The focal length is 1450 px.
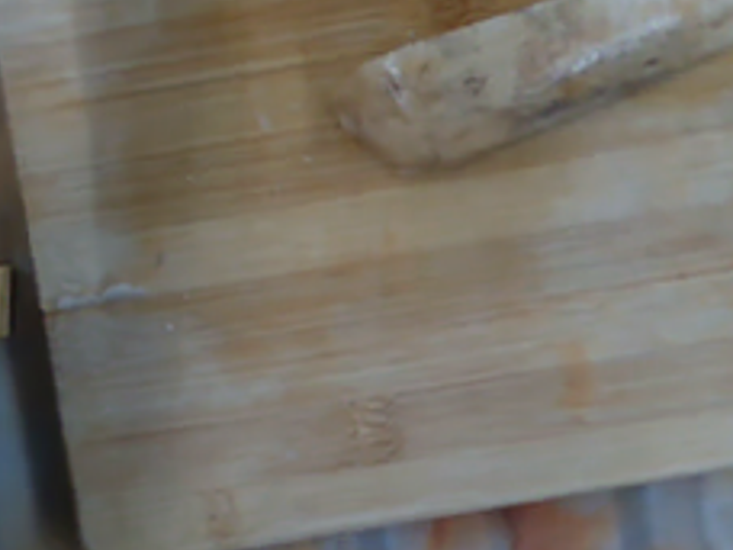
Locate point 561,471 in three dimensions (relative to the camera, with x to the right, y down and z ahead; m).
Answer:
(0.058, 0.058, 0.431)

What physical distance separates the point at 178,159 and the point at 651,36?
0.466 feet

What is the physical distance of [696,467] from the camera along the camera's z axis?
43.1 cm

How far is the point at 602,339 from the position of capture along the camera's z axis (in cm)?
43.0

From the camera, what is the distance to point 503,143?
1.381 feet

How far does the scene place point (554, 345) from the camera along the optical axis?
43.0 centimetres

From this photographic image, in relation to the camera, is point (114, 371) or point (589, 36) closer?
point (589, 36)

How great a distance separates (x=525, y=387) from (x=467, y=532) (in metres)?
0.051

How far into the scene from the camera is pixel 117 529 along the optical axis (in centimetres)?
43.3

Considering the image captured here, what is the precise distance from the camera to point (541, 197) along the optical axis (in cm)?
43.0

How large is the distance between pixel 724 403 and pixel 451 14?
14.1cm

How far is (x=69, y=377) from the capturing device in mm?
433

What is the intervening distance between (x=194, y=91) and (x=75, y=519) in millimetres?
137

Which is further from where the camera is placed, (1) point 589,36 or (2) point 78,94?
(2) point 78,94

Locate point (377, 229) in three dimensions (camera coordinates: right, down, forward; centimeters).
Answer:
(0.3, -1.3, 43.1)

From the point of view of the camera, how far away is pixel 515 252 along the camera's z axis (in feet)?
1.411

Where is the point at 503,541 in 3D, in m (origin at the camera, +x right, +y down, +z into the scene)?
(0.042, 0.082, 0.447)

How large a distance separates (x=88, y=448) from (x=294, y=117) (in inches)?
4.58

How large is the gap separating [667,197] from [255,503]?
152 mm

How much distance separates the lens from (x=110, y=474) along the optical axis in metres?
0.433

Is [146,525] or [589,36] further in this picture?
[146,525]
